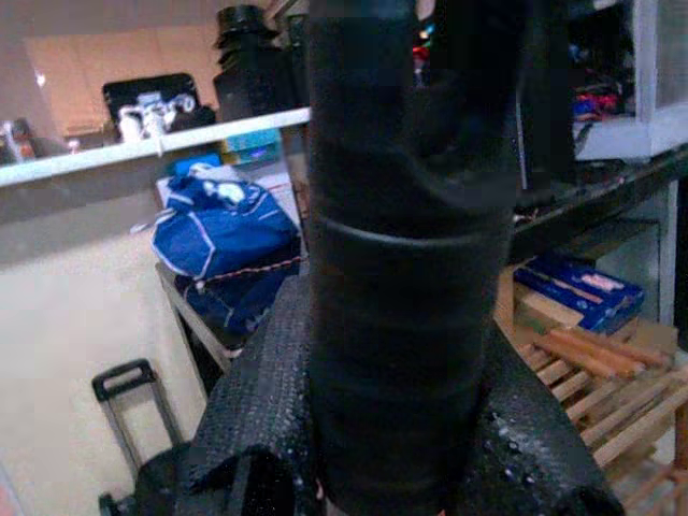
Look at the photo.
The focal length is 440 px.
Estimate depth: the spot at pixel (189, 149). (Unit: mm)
1159 millimeters

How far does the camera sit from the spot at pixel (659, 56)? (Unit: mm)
1090 millimeters

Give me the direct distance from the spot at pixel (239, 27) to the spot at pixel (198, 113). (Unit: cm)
26.7 centimeters

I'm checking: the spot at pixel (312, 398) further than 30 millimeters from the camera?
Yes

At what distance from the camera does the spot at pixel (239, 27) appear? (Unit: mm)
1185 millimeters

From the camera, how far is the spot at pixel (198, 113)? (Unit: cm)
115.3 centimeters

